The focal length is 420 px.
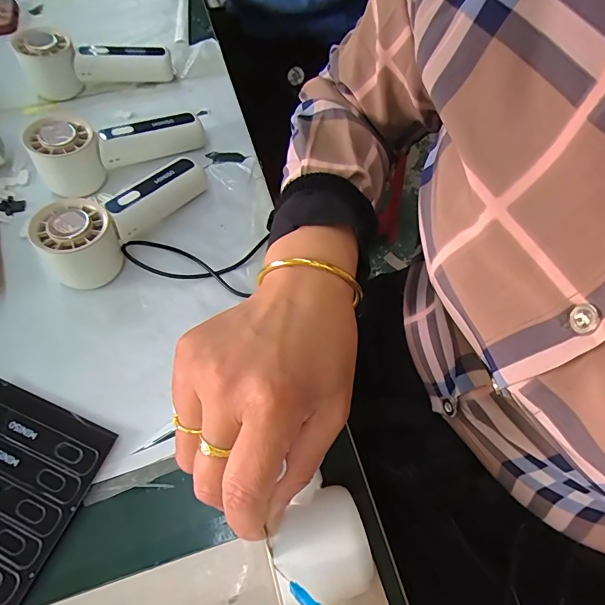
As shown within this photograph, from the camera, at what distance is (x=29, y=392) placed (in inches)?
12.15

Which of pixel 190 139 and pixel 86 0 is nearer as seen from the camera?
pixel 190 139

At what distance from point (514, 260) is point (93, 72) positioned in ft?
1.628

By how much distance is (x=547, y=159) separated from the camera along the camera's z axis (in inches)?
6.85

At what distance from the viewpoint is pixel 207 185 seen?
40.7cm

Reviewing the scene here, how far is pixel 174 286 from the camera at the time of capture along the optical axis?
35.8 cm

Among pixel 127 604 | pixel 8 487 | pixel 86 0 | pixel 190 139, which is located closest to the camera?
pixel 127 604

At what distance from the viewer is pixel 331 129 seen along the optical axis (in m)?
0.304

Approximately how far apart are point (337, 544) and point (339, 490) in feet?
0.104

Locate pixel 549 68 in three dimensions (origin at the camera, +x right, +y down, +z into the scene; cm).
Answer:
(9.9, -9.4, 16.9)

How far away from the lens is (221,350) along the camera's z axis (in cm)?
20.4

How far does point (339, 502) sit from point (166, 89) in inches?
18.73

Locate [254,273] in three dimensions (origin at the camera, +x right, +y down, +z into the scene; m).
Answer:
(-0.043, -0.026, 0.370)

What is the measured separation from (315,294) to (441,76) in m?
0.119

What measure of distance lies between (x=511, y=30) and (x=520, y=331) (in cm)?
12.6

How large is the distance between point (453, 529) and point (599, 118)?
360mm

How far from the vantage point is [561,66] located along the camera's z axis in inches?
6.52

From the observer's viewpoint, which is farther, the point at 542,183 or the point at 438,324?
the point at 438,324

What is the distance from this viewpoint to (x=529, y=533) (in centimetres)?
32.9

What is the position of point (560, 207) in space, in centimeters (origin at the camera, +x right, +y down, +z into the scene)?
(10.5, -3.9, 17.2)

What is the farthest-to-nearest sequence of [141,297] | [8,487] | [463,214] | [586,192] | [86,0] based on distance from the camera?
[86,0] → [141,297] → [8,487] → [463,214] → [586,192]

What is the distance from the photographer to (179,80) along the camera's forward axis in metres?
0.502

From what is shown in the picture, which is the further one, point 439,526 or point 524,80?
point 439,526
